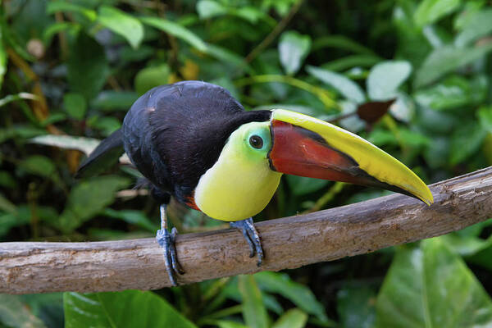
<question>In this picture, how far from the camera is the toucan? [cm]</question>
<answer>I'd say 68.4 cm.</answer>
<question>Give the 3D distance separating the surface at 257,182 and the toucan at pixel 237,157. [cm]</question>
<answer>That's roughly 3.1 cm.</answer>
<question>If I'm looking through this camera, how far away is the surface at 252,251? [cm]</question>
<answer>Roughly 76.2 cm from the viewpoint.</answer>
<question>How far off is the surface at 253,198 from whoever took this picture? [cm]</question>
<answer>That's 69.6 cm.</answer>
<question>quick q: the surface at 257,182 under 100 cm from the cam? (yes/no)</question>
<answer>yes</answer>
